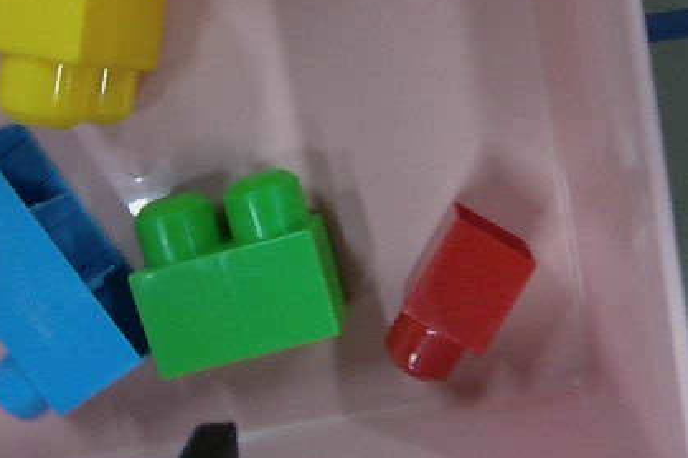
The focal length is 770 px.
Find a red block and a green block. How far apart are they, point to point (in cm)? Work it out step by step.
Red block: pixel (464, 295), depth ~ 26.4 cm
Green block: pixel (221, 300), depth ~ 25.9 cm
Difference across the image ~ 8.2 cm
Depth difference = 26.4 - 25.9 = 0.5 cm
Total distance = sqrt(difference across the image**2 + depth difference**2) = sqrt(8.2**2 + 0.5**2) = 8.2 cm
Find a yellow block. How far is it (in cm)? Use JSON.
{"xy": [71, 2], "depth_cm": 22.3}
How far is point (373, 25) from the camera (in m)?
0.28
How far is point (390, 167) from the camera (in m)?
0.28
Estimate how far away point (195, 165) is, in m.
0.28
